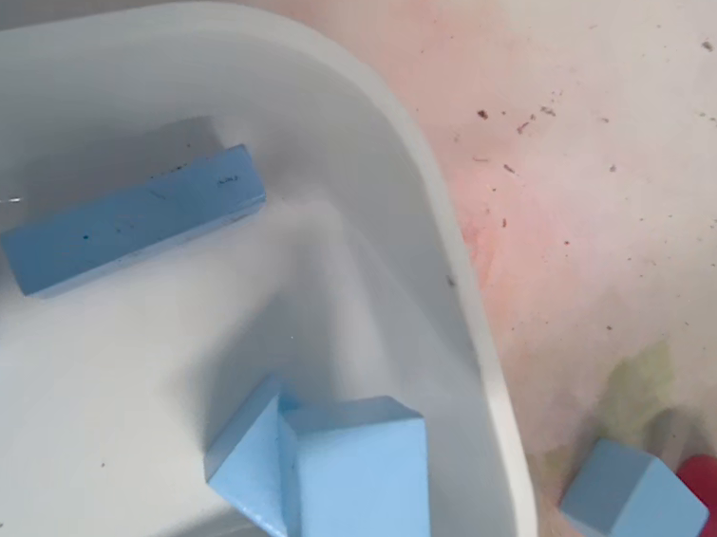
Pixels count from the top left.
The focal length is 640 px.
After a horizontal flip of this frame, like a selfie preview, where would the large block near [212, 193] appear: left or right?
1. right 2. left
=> 1
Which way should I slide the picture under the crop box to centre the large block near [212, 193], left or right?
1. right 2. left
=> 1
